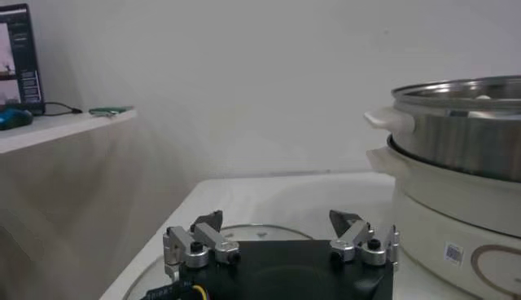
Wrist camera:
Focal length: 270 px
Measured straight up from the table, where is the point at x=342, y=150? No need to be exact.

Its height is 6 cm.

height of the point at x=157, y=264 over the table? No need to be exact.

It's 0 cm up.

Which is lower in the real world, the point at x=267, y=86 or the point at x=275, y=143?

The point at x=275, y=143 is lower.

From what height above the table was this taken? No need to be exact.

The camera is at 26 cm.

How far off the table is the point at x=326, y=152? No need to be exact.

It's 6 cm up.

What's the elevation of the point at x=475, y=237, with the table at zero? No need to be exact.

It's 9 cm up.

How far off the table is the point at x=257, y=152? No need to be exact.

Its height is 7 cm.

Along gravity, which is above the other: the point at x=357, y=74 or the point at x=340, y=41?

The point at x=340, y=41 is higher.

